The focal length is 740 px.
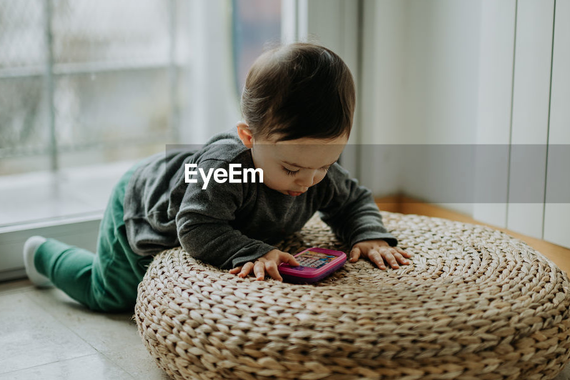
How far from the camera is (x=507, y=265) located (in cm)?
110

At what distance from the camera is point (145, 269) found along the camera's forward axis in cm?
126

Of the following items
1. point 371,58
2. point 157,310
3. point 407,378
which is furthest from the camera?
point 371,58

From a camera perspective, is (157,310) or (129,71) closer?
(157,310)

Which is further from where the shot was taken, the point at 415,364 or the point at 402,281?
the point at 402,281

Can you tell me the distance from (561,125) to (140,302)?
834 mm

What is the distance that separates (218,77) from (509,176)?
85 centimetres

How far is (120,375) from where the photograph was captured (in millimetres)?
1069

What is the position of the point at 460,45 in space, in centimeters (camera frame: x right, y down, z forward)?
(39, -32, 164)

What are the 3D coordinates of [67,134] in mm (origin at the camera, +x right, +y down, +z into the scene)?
(-671, -171, 2271)

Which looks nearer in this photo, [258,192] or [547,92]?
[258,192]

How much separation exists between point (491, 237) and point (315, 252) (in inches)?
12.6

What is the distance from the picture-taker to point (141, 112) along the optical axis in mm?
2390

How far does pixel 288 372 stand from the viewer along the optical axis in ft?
2.80

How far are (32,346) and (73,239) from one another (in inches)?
15.9

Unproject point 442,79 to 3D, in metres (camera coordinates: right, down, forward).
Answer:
(0.36, -0.26, 1.70)

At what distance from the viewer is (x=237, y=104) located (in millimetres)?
1876

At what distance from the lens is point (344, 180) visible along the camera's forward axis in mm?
1268

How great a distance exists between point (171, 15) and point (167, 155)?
117 cm

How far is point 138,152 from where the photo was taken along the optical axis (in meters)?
2.38

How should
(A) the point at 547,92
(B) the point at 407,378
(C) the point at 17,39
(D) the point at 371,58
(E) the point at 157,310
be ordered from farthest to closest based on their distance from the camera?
(C) the point at 17,39, (D) the point at 371,58, (A) the point at 547,92, (E) the point at 157,310, (B) the point at 407,378

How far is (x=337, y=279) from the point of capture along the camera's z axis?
1104mm

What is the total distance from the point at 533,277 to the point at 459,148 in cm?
68
